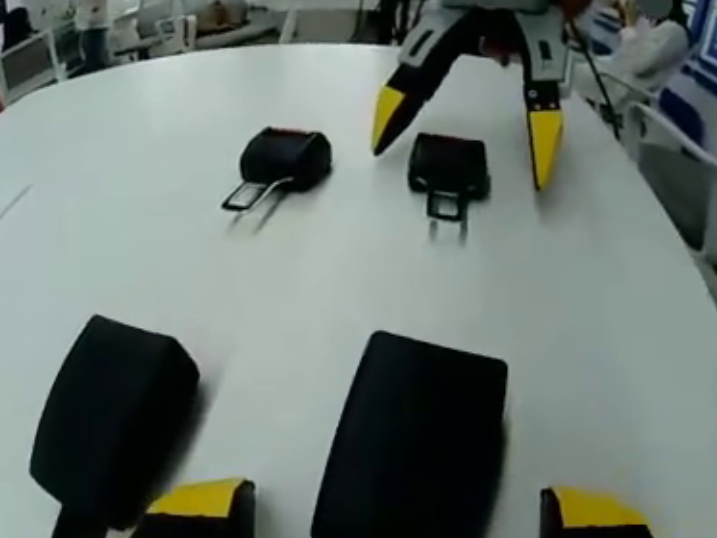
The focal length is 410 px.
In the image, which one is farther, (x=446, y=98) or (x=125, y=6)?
(x=125, y=6)

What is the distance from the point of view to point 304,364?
17.0 centimetres

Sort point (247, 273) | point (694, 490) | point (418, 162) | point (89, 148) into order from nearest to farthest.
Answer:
point (694, 490) < point (247, 273) < point (418, 162) < point (89, 148)

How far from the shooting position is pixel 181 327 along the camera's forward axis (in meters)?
0.18

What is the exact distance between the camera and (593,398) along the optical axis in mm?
153

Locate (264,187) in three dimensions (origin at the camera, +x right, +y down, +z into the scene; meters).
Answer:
(-0.062, -0.054, 0.259)

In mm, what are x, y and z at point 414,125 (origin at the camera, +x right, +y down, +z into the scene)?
(49, -132, 357)

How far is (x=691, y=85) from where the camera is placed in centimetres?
126.2

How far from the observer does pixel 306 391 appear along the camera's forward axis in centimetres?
16.0

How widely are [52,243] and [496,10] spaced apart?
35.6 centimetres

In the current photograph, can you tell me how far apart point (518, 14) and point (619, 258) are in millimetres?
180

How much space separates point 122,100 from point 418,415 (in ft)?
1.90

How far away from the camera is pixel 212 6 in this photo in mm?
2323

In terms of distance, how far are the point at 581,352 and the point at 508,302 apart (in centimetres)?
4.5

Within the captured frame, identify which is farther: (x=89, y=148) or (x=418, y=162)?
(x=89, y=148)

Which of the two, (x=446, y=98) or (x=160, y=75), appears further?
(x=160, y=75)

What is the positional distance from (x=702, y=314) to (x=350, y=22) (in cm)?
260.3

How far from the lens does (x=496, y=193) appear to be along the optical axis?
0.27m

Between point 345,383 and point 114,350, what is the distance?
96mm

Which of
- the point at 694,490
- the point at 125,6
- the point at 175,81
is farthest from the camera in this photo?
the point at 125,6

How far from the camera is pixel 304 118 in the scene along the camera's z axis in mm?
371

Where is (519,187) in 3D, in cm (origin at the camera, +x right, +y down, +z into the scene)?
(11.8, -6.2, 28.2)

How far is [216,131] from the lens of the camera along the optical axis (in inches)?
13.97
